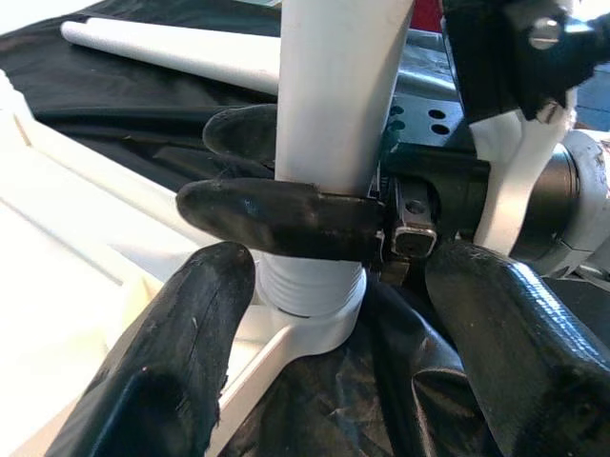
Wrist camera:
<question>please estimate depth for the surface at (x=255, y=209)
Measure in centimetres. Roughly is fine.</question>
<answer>11 centimetres</answer>
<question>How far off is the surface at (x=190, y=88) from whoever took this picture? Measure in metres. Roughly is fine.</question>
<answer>0.38 metres</answer>
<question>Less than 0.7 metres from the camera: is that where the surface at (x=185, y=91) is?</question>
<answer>yes</answer>
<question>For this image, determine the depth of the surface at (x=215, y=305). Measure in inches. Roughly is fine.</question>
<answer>3 inches</answer>
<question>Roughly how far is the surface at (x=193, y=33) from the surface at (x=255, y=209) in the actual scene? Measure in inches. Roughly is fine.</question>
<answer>15 inches</answer>
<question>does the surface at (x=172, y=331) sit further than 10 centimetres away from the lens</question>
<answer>no</answer>
